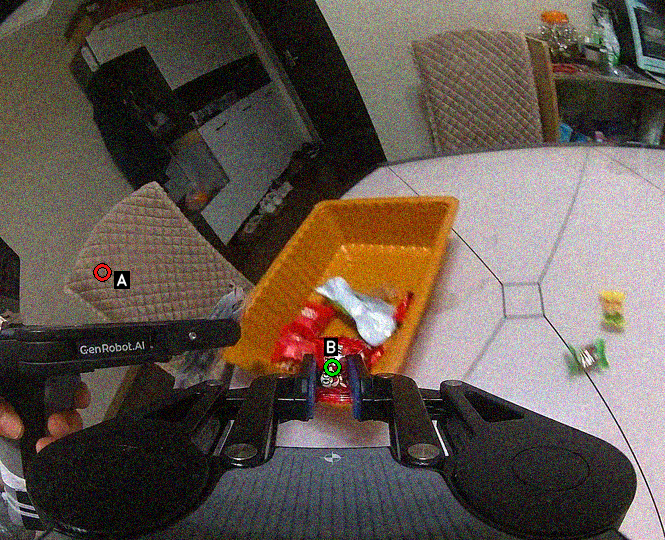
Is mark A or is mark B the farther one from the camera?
mark A

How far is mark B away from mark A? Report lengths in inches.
33.3

